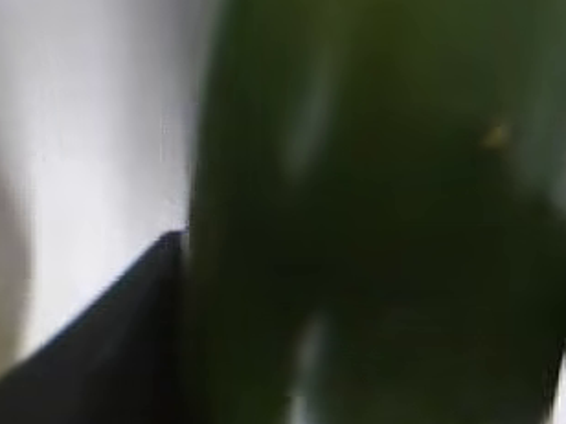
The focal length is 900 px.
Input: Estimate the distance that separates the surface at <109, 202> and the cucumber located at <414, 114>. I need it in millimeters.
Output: Just about 64 millimeters.
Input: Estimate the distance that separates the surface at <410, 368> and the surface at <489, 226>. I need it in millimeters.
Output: Just about 18 millimeters.
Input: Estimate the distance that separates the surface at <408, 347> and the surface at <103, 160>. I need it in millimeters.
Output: Just about 59 millimeters.
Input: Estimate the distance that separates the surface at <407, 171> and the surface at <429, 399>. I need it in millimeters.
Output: Just about 27 millimeters.
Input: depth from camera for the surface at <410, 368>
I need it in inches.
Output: Somewhere near 3.9 inches.
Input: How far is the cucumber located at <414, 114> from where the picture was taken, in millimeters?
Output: Approximately 88 millimeters.
